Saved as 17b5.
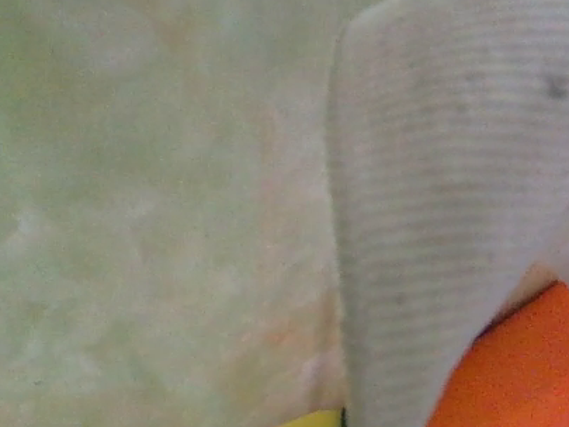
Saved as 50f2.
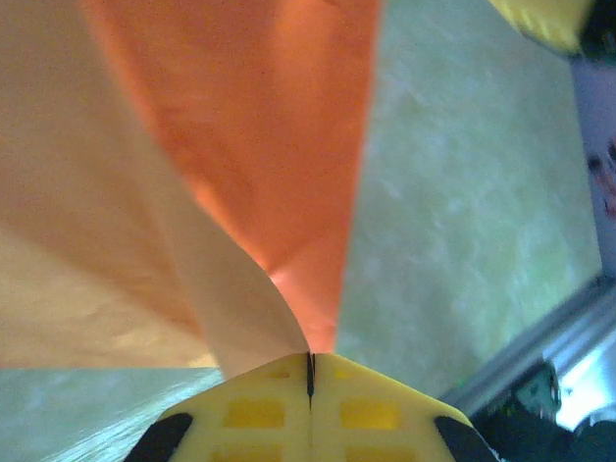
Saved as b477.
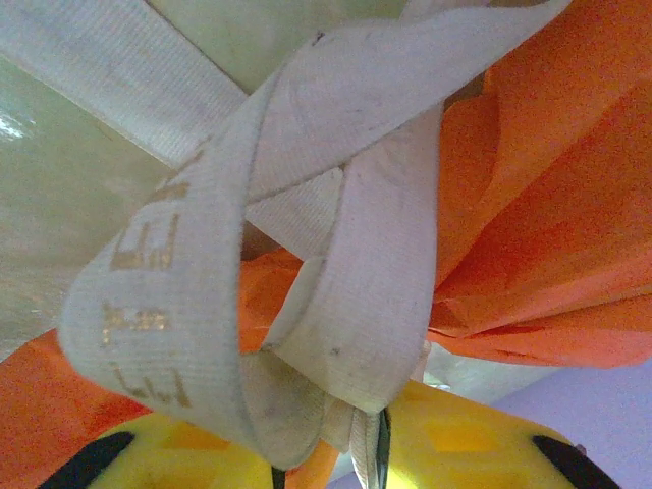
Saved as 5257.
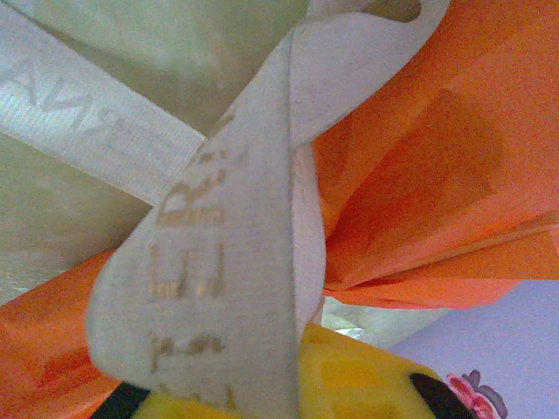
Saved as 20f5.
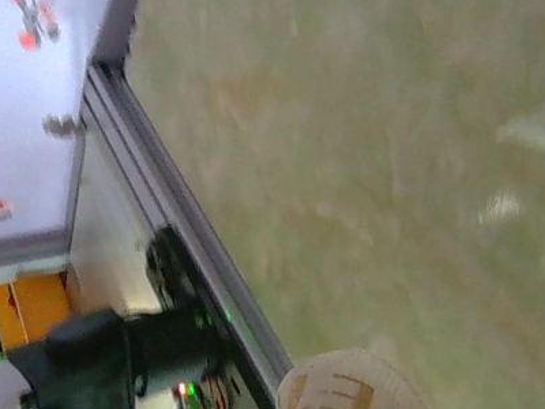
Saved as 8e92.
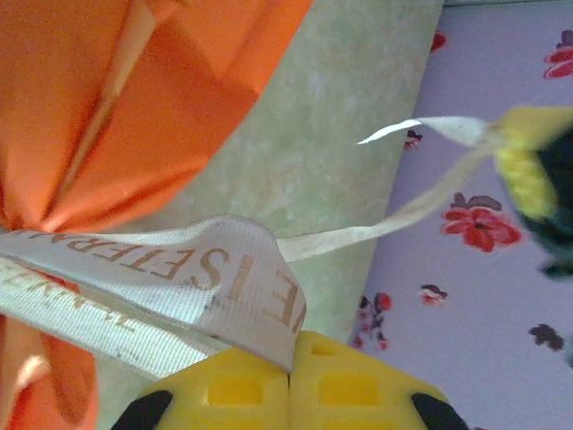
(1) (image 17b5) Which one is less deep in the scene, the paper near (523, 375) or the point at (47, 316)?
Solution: the point at (47, 316)
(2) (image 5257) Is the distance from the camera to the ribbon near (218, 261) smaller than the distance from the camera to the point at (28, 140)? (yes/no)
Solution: yes
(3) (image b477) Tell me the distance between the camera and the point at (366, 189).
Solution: 0.070 m
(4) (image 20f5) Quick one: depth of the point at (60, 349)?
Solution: 0.334 m
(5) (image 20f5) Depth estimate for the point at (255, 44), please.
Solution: 0.326 m
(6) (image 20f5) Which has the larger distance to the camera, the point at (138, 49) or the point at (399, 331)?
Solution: the point at (138, 49)
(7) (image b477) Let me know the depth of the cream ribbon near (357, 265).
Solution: 0.070 m
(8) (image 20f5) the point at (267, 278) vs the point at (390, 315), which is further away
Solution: the point at (267, 278)
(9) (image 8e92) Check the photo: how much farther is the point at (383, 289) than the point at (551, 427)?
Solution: 0.148 m
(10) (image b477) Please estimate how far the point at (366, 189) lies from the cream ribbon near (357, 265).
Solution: 0.013 m
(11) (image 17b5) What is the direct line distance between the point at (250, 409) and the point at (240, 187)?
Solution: 0.124 m
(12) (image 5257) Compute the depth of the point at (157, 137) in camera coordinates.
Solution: 0.110 m
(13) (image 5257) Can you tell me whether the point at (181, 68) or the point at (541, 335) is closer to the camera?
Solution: the point at (181, 68)
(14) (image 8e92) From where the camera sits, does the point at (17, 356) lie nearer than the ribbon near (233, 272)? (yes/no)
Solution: no
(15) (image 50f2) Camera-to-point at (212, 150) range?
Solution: 0.270 m
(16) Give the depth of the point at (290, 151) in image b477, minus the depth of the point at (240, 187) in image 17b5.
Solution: -0.073 m
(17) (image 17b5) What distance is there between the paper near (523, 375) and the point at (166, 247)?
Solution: 0.304 m
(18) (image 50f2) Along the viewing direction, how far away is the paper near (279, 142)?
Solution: 0.295 m
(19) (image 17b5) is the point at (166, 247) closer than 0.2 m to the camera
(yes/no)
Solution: yes
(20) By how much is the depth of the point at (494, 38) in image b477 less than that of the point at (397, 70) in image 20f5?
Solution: 0.168 m
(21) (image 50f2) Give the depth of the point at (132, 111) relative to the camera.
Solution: 0.245 m
